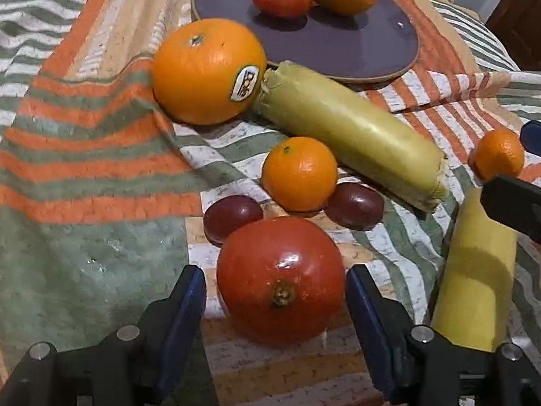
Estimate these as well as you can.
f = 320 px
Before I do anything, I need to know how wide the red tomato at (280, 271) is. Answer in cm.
4 cm
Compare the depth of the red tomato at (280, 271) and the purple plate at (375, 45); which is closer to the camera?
the red tomato
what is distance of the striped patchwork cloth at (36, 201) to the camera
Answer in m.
0.12 m
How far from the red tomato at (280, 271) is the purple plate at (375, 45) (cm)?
22 cm
